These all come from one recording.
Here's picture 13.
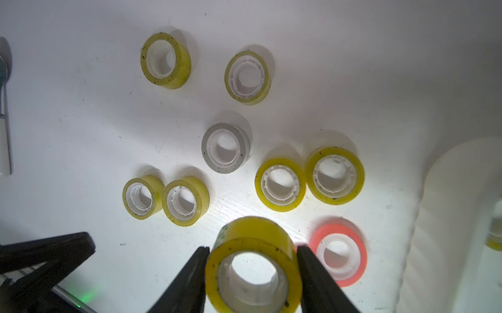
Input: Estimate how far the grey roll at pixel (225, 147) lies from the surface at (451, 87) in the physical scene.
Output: 20 centimeters.
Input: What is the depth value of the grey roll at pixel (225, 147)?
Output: 18 centimeters.
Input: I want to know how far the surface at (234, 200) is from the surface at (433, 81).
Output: 20 centimeters.
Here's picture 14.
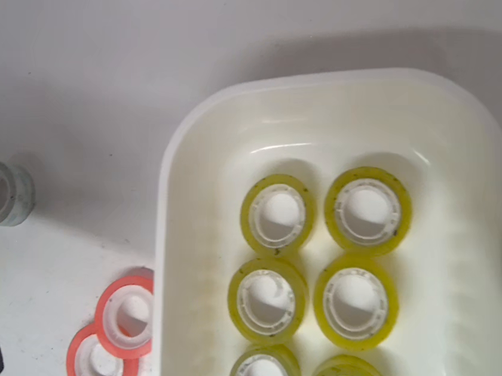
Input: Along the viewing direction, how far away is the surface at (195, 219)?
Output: 25 centimeters.
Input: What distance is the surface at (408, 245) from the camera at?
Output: 24 centimeters.
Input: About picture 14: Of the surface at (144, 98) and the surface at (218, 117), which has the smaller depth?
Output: The surface at (218, 117).
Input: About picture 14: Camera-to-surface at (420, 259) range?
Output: 24 centimeters.
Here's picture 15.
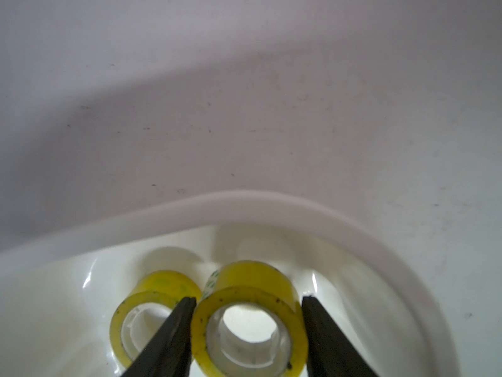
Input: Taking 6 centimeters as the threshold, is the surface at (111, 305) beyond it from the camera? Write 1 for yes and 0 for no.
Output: 1
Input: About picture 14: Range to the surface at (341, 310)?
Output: 24 centimeters.
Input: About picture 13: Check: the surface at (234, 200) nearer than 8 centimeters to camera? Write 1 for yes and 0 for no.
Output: 0
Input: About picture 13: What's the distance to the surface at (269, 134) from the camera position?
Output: 18 centimeters.
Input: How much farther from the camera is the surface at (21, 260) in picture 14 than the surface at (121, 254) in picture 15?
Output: 18 centimeters.
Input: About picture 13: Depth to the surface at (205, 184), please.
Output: 20 centimeters.
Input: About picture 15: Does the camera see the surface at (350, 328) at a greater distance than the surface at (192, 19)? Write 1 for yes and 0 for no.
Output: 1
